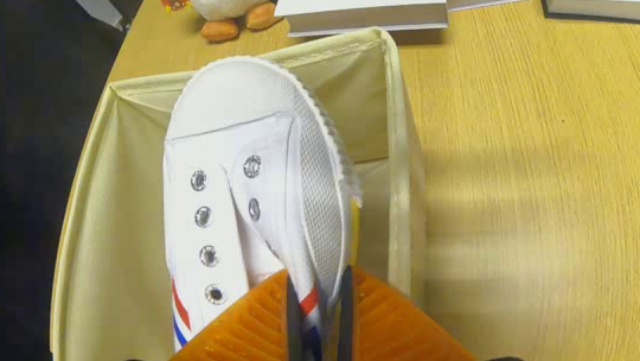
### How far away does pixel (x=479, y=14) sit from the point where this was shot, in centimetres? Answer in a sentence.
Its depth is about 34.8 centimetres.

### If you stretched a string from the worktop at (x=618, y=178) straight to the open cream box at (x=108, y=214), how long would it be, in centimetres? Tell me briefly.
Approximately 39.6 centimetres.

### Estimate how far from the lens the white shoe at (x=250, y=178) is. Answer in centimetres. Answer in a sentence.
That's 14.2 centimetres.

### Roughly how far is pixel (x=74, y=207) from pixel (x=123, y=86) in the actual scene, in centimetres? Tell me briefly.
Somewhere around 10.2 centimetres.

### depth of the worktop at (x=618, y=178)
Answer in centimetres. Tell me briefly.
About 26.0 centimetres from the camera.

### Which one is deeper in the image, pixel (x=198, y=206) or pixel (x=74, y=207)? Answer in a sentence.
Pixel (x=74, y=207) is the more distant one.

